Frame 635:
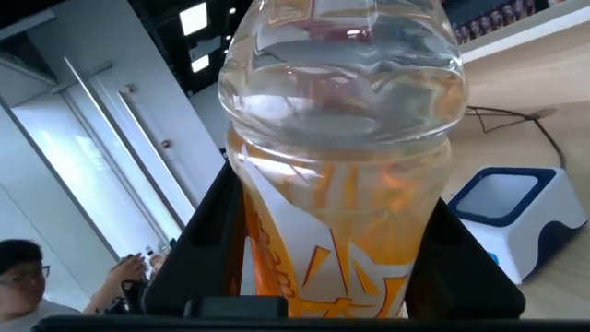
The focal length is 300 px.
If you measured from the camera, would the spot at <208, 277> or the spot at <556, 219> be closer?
spot at <208, 277>

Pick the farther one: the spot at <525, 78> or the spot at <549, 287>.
spot at <525, 78>

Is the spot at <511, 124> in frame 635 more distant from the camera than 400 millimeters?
Yes

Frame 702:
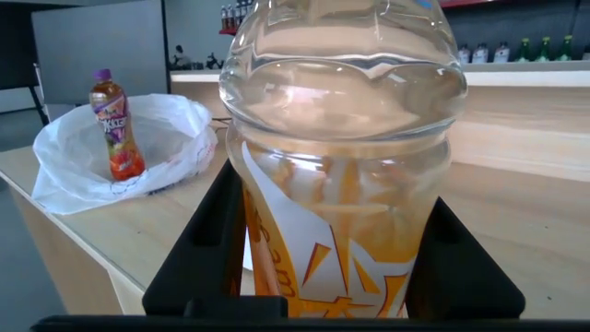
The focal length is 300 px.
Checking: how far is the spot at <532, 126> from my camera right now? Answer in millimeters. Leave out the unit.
467

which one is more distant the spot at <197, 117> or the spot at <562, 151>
spot at <197, 117>

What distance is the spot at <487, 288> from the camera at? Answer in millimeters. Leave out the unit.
68

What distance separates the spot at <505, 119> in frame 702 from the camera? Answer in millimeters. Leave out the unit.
484

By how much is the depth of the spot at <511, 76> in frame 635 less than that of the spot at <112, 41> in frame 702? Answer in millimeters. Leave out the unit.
273

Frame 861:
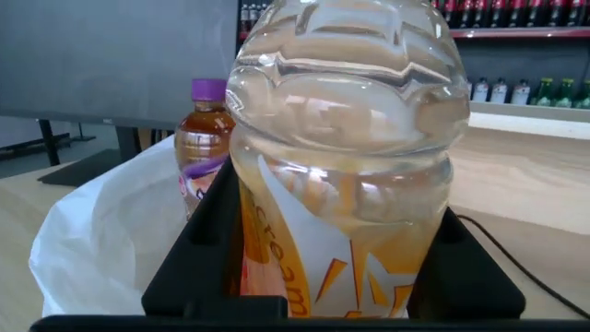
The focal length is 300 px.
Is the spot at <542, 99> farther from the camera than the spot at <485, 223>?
Yes

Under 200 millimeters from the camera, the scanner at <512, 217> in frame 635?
No

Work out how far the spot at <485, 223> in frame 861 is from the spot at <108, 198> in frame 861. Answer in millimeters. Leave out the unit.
519

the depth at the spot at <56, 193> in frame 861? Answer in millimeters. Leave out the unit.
542

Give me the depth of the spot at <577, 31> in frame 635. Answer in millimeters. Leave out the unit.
496

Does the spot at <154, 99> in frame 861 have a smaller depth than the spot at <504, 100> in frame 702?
No

